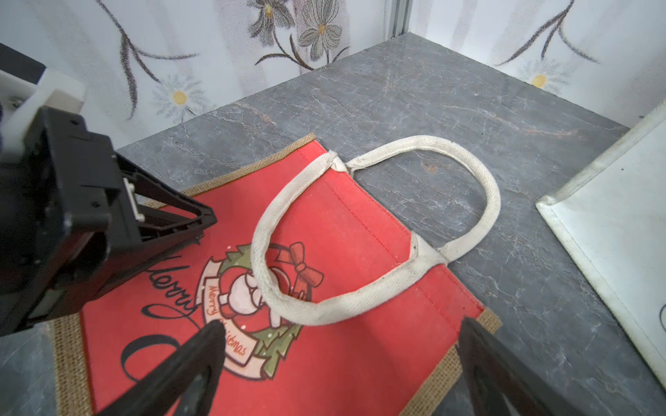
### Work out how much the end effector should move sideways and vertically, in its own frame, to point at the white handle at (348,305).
0.7 cm to the right and 6.5 cm down

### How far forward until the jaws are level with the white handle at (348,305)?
7.1 cm

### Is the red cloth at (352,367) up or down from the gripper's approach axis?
Down

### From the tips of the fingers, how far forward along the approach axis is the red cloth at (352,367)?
4.1 cm

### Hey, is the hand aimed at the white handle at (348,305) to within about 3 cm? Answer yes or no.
No

